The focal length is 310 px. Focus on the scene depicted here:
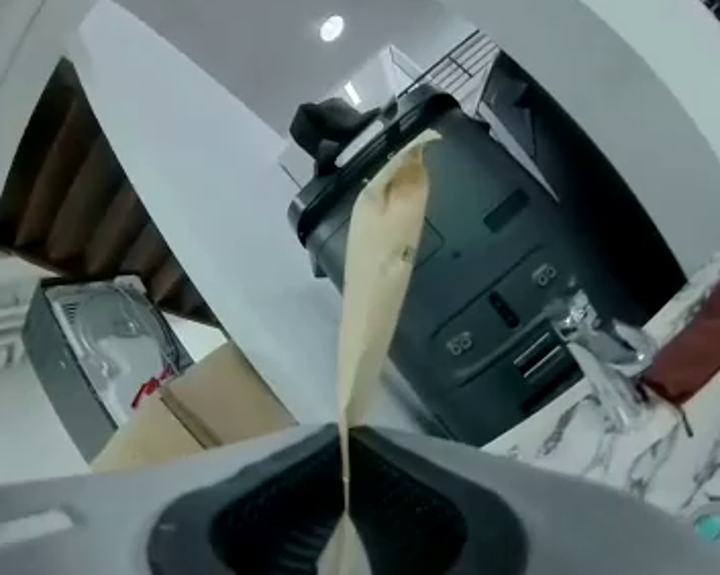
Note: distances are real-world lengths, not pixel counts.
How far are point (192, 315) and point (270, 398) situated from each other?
2.21 meters

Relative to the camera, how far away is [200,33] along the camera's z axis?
3.51 metres

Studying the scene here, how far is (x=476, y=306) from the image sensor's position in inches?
25.13

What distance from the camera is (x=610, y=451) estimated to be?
25.1 centimetres

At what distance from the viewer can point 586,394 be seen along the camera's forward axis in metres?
0.30

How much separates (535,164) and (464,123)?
0.42 m

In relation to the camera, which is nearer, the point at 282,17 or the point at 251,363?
the point at 251,363

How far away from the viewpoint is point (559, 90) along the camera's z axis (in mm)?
453

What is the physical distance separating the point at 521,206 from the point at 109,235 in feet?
7.37

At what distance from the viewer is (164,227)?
0.71m

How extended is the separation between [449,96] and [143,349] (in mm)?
1552

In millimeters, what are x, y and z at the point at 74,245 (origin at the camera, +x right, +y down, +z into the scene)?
(-1934, -270, 1611)

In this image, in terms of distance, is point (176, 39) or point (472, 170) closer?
point (472, 170)

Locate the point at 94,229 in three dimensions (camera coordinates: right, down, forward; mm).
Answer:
(-1771, -379, 1642)

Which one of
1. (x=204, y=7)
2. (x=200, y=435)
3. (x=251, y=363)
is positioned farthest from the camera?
(x=204, y=7)

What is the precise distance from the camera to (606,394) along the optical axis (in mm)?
259

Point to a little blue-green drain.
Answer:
(708, 525)

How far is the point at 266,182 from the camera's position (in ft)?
4.88

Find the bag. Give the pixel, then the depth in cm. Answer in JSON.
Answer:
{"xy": [374, 310], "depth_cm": 9.9}
